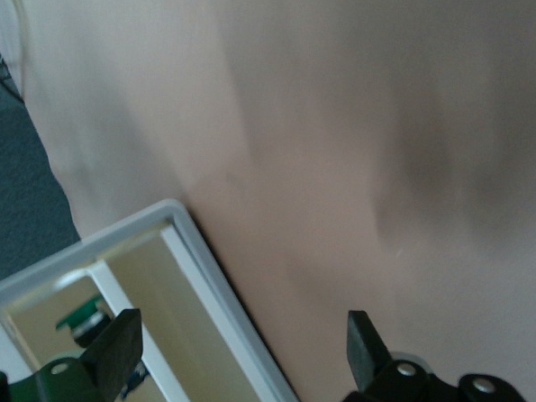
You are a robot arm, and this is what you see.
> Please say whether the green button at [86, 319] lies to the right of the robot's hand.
No.
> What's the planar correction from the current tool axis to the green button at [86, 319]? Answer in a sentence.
The alignment correction needed for the green button at [86, 319] in the end effector's frame is 13.2 cm left and 4.3 cm down.
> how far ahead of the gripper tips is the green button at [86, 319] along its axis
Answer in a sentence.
The remaining forward travel before the fingers are even with the green button at [86, 319] is 10.5 cm.
